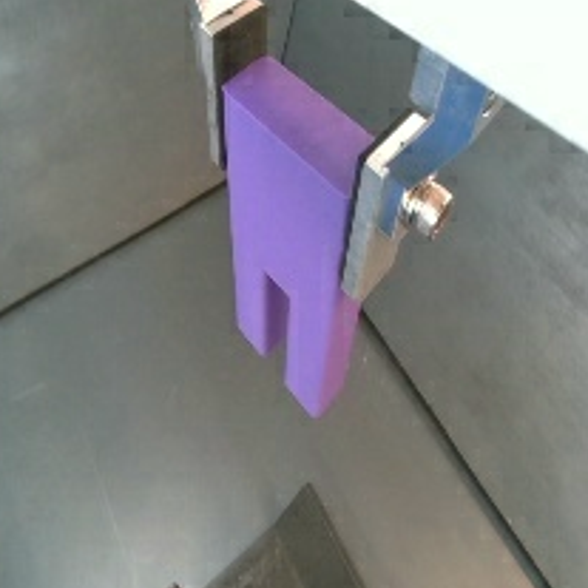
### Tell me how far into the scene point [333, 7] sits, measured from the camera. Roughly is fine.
Approximately 0.43 metres.

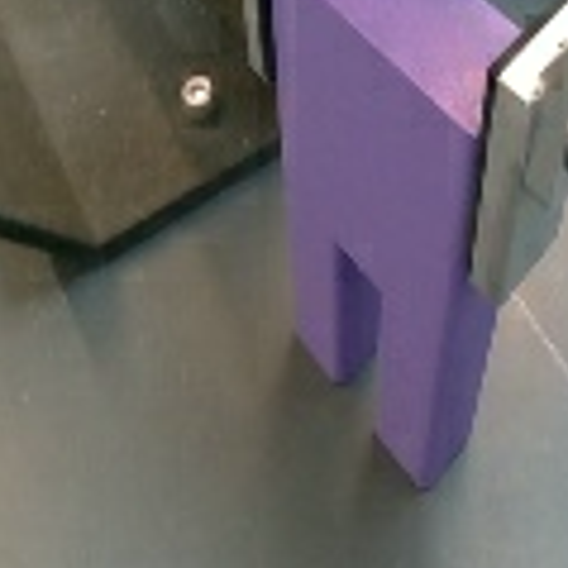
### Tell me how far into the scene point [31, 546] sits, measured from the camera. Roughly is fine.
Approximately 0.19 metres.

